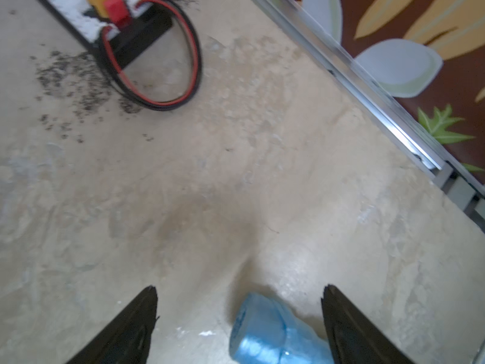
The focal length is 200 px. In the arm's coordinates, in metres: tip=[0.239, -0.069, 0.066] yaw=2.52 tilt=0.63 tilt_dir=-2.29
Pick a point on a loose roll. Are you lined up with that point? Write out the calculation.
Loose roll: pixel (268, 334)
Where the gripper would land, going straight down: (234, 266)
Offset right in the image ~ 0.019 m
Offset up in the image ~ -0.030 m
Image right, in the arm's axes = (cos(yaw), sin(yaw)) = (cos(2.52), sin(2.52)) = (-0.813, 0.582)
Image up, in the arm's axes = (-sin(yaw), cos(yaw)) = (-0.582, -0.813)
Move = offset right * image right + offset up * image up = 0.019 * (-0.813, 0.582) + (-0.030) * (-0.582, -0.813) = (0.002, 0.035) m
New position = tip + move = (0.239, -0.069) + (0.002, 0.035) = (0.241, -0.034) m
Distance to move = sqrt(0.002**2 + 0.035**2) = 0.035 m
Lined up (within 0.02 m)? 0.035 >= 0.02, so no
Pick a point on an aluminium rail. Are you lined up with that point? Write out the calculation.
Aluminium rail: pixel (390, 103)
Where the gripper would land, going straight down: (234, 266)
Offset right in the image ~ 0.163 m
Offset up in the image ~ 0.145 m
Image right, in the arm's axes = (cos(yaw), sin(yaw)) = (cos(2.52), sin(2.52)) = (-0.813, 0.582)
Image up, in the arm's axes = (-sin(yaw), cos(yaw)) = (-0.582, -0.813)
Move = offset right * image right + offset up * image up = 0.163 * (-0.813, 0.582) + 0.145 * (-0.582, -0.813) = (-0.217, -0.023) m
New position = tip + move = (0.239, -0.069) + (-0.217, -0.023) = (0.022, -0.092) m
Distance to move = sqrt((-0.217)**2 + (-0.023)**2) = 0.218 m
Lined up (within 0.02 m)? 0.218 >= 0.02, so no
